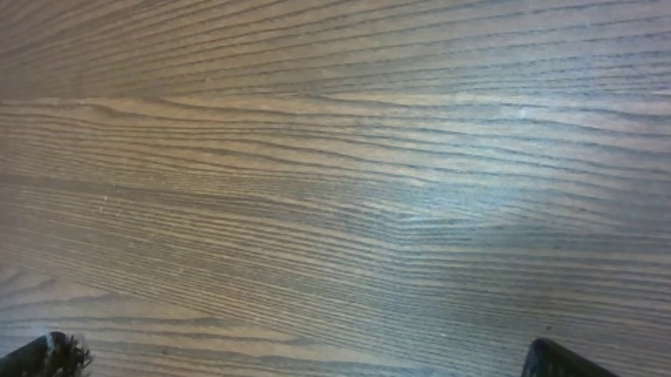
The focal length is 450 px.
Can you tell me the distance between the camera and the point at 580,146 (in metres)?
0.242

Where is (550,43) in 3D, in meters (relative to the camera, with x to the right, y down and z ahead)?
(0.115, -0.078, 0.248)

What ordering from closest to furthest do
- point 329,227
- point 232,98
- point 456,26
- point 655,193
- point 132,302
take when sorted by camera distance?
point 655,193
point 456,26
point 329,227
point 232,98
point 132,302

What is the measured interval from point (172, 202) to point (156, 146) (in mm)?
48

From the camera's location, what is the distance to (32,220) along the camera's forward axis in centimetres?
40.2

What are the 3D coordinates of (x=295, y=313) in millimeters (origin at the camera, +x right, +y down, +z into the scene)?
(-27, 84, 301)

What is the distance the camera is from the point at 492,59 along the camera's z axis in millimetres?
259

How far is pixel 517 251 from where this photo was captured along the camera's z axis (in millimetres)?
252

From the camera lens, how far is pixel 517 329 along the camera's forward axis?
252 millimetres

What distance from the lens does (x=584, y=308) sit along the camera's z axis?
0.788ft

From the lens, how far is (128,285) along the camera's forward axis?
35.6 cm

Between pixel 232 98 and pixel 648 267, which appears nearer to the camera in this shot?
pixel 648 267

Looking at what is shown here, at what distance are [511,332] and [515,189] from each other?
0.080m

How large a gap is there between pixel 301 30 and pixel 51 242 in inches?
11.66

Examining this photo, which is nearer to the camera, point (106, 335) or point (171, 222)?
point (171, 222)

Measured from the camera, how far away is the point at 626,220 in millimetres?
234

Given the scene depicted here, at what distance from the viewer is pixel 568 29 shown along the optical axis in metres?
0.245

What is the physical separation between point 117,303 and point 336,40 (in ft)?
0.898

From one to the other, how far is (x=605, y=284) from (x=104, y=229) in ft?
1.180

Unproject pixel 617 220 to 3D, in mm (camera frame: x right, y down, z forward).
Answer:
(144, 17, 236)

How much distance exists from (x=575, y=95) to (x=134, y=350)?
0.360 metres

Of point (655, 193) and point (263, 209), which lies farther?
point (263, 209)

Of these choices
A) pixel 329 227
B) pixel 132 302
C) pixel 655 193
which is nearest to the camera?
pixel 655 193
